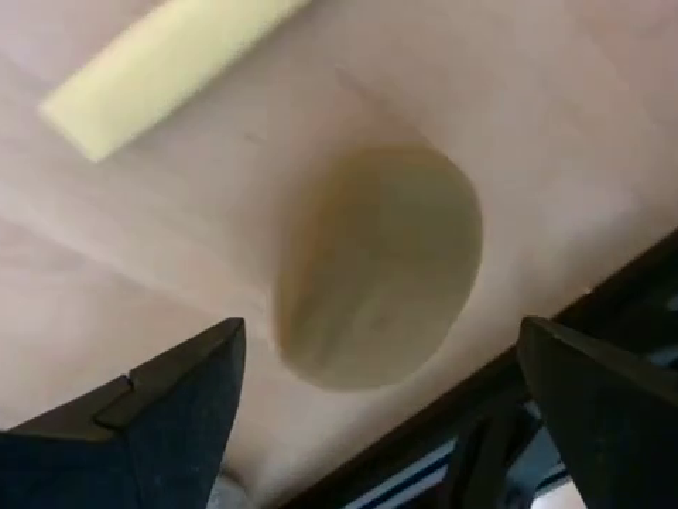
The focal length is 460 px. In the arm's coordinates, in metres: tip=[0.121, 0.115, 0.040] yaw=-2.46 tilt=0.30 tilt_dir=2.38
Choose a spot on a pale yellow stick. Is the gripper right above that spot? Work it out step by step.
Pale yellow stick: at (165, 74)
Where the gripper would land: (365, 227)
Gap right in the image ≈ -0.049 m
Gap up in the image ≈ 0.050 m
Image right, in the arm's axes = (cos(yaw), sin(yaw)) = (cos(-2.46), sin(-2.46)) = (-0.777, -0.630)
Image up, in the arm's axes = (-sin(yaw), cos(yaw)) = (0.630, -0.777)
Move = gap right × image right + gap up × image up = -0.049 × (-0.777, -0.630) + 0.050 × (0.630, -0.777) = (0.070, -0.008) m
Target = tip + move = (0.121, 0.115) + (0.070, -0.008) = (0.191, 0.107) m
Length of the move = √(0.070² + (-0.008)²) = 0.070 m
Lined up (within 0.02 m)? 0.070 ≥ 0.02, so no
